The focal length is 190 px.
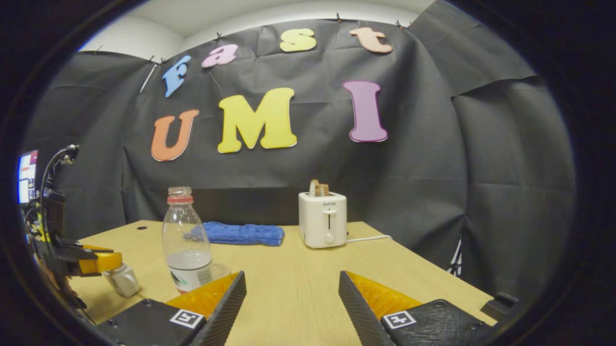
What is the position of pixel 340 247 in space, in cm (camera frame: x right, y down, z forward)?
(10.2, 25.1, 51.3)

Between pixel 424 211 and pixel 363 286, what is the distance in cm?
69.3

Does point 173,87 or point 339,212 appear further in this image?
point 173,87

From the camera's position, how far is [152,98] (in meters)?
0.83

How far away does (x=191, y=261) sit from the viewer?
0.516ft

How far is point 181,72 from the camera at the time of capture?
0.83 m

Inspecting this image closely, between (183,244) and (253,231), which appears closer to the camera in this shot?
(183,244)

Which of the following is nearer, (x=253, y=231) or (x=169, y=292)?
(x=169, y=292)

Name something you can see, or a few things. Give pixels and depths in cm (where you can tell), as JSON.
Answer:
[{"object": "folded blue towel", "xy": [242, 233], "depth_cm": 58.8}, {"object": "teapot", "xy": [122, 280]}, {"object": "white toaster", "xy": [322, 227], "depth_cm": 49.7}]

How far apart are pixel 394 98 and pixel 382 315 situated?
2.752ft

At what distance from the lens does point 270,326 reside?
176mm

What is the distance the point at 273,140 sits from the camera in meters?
0.73

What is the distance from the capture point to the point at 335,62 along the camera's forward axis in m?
0.75

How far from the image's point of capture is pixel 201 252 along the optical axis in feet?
0.56

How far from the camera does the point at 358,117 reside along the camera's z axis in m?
0.70

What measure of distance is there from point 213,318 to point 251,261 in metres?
0.41

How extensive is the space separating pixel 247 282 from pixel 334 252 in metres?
0.26

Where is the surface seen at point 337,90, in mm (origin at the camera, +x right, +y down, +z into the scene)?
(133, -408, 732)
